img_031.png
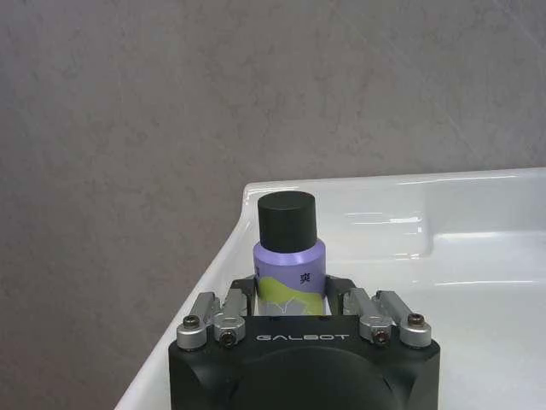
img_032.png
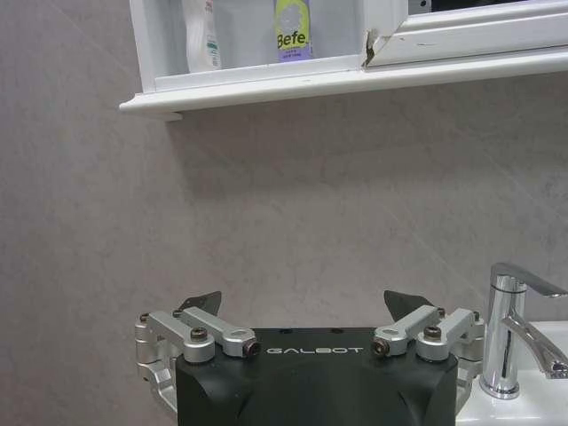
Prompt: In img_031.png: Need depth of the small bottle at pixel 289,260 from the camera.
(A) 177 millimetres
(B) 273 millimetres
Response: A

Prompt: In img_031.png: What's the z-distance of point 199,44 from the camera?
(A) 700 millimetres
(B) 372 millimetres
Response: B

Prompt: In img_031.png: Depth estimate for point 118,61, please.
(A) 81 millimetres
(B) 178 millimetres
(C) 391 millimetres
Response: C

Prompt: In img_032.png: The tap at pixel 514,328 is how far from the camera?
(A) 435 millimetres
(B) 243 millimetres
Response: A

